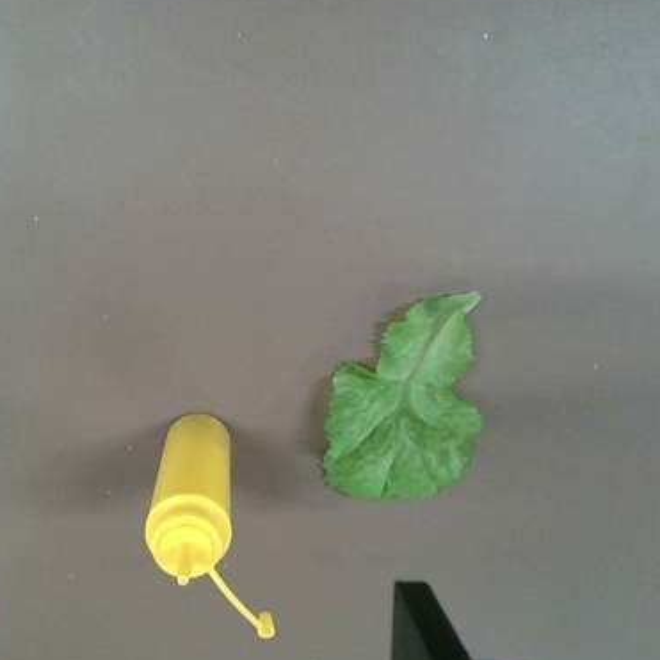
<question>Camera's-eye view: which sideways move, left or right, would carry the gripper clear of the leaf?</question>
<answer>left</answer>
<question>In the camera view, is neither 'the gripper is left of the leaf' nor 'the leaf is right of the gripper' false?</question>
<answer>yes</answer>
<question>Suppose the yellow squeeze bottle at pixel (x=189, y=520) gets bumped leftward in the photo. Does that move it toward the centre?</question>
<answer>no</answer>
